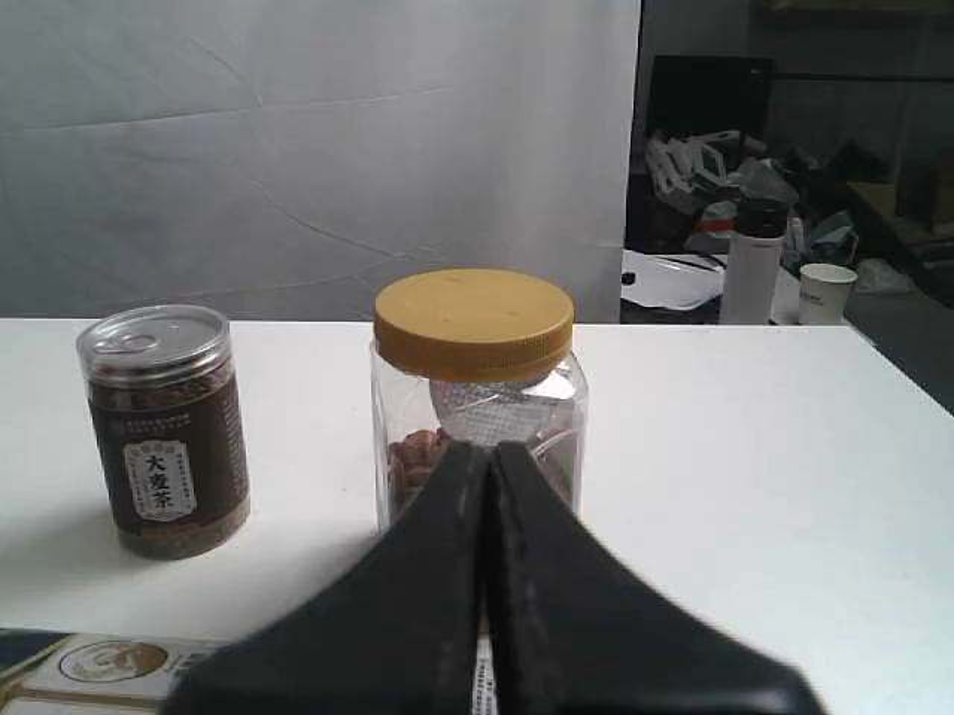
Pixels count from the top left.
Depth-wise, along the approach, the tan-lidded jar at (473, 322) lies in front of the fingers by 206 mm.
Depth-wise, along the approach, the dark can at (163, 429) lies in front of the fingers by 246 mm.
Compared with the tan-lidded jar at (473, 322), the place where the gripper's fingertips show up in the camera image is lower.
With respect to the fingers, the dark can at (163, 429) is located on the left.
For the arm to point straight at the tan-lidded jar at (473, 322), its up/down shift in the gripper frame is 38 mm down.
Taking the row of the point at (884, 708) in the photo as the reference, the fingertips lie above it.
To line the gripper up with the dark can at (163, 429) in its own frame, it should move 162 mm left and 111 mm down.
